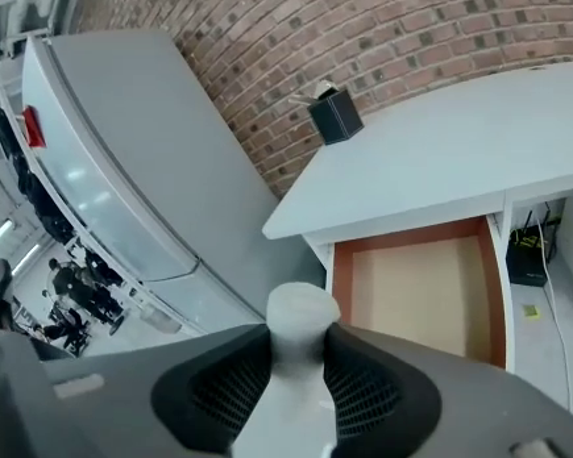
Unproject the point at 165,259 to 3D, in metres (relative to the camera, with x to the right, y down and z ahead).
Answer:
(-0.346, 0.088, 0.522)

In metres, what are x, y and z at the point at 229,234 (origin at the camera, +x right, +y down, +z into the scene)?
(-0.194, 0.020, 0.671)

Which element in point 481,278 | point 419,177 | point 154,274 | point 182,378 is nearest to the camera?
point 182,378

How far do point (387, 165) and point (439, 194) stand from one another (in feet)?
0.407

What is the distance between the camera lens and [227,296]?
591 millimetres

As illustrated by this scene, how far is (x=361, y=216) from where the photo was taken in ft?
0.717

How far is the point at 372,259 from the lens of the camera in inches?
16.80

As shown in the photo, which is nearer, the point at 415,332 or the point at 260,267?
the point at 415,332

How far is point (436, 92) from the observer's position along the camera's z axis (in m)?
0.449

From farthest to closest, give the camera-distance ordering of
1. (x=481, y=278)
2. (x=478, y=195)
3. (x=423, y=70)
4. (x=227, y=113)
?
(x=227, y=113) → (x=423, y=70) → (x=481, y=278) → (x=478, y=195)

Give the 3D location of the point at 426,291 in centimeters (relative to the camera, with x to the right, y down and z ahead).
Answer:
(27.1, 12.4, 32.6)

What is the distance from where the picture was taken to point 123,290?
0.970m

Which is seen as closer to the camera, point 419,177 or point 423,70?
point 419,177

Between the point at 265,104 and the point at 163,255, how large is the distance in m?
0.678

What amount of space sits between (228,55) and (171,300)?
1070mm

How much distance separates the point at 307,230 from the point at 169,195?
45.0cm

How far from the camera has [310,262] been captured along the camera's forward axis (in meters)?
1.074

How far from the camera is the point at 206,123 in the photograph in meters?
0.690

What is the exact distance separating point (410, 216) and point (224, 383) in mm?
275

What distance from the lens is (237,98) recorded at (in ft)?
2.483

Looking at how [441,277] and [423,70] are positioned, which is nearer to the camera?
[441,277]

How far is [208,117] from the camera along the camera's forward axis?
70.7cm

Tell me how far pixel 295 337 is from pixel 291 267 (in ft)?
2.752
